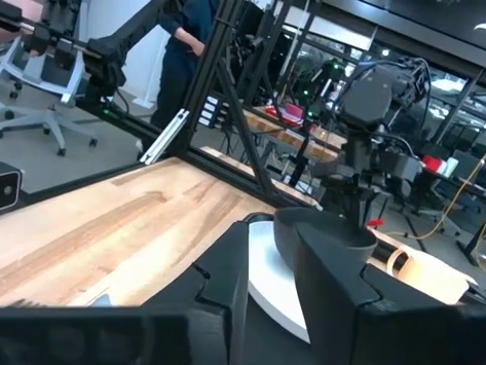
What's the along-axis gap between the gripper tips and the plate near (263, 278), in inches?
The plate near (263, 278) is 10.5 inches ahead.

